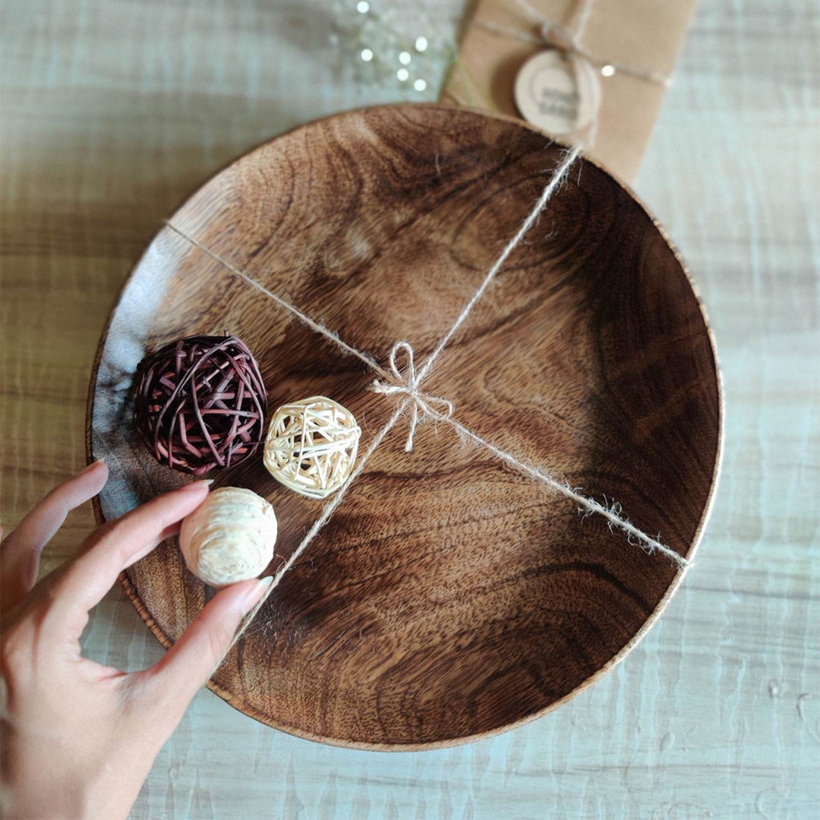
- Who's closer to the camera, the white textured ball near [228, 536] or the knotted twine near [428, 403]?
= white textured ball
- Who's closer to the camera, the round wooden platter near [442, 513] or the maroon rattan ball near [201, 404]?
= maroon rattan ball
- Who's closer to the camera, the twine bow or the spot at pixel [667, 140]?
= twine bow
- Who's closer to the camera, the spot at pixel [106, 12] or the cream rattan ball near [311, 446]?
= cream rattan ball near [311, 446]
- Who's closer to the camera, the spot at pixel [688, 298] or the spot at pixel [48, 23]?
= spot at pixel [688, 298]
